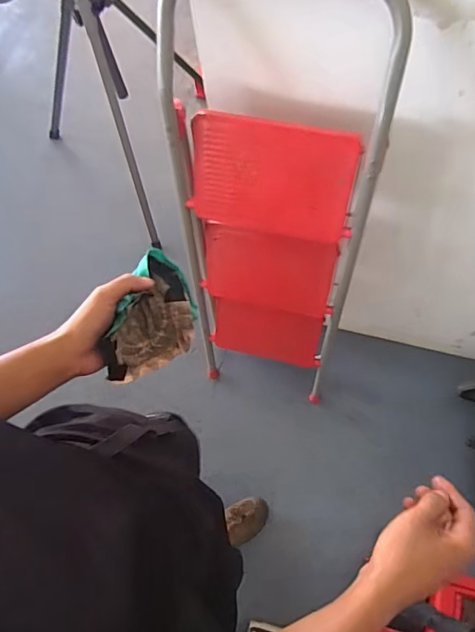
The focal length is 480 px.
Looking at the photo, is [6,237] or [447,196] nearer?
[447,196]

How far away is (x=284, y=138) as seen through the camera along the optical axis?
2.828 feet

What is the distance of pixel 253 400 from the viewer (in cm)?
154.3

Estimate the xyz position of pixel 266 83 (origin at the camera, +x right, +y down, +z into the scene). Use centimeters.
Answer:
(5.2, -39.7, 89.5)

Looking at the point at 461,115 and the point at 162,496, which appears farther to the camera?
the point at 461,115

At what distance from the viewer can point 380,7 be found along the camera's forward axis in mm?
702

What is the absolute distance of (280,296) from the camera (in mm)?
1144

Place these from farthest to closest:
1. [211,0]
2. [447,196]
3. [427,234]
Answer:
[427,234], [447,196], [211,0]

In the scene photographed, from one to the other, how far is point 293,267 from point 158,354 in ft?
1.79

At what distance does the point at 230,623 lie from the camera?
21.31 inches

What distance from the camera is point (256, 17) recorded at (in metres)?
0.79

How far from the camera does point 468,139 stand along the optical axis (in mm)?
851

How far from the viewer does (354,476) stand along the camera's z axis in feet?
4.48

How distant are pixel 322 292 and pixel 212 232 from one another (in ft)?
0.93

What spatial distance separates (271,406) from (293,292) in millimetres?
532

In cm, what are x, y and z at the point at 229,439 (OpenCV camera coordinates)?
(-2.5, 42.0, 151.2)

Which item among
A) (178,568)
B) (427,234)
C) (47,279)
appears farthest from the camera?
(47,279)

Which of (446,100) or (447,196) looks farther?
(447,196)

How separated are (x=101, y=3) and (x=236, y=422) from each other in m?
1.27

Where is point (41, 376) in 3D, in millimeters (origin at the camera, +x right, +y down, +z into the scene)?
(-215, 73, 523)

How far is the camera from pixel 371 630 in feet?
1.22

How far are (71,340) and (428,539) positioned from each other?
417 millimetres

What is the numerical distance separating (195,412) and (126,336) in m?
1.01
